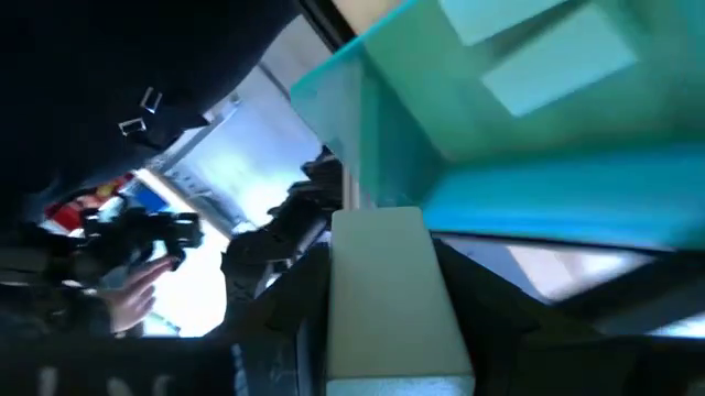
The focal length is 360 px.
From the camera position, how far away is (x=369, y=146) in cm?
26.2

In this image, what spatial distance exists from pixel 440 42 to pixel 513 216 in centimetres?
11.0

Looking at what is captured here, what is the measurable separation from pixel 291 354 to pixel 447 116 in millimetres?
217

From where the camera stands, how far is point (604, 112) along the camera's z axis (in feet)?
0.586

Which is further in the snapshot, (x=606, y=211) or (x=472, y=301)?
(x=606, y=211)

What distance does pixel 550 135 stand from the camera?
20.7cm

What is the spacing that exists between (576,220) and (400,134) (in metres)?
0.128

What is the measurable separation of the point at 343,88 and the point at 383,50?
35mm

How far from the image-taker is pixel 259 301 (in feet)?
0.219

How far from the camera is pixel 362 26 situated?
0.241 meters

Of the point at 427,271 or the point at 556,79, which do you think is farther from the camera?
the point at 556,79

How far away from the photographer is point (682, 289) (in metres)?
0.152

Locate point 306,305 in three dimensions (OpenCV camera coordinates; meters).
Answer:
(-0.008, 0.019, 0.065)

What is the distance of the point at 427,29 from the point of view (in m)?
0.201

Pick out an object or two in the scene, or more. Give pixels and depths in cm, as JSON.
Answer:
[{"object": "block", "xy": [384, 297], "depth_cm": 8.7}]

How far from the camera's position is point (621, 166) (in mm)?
183

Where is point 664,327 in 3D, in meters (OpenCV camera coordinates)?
(0.138, 0.056, 0.156)

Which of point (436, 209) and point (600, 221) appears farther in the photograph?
point (436, 209)
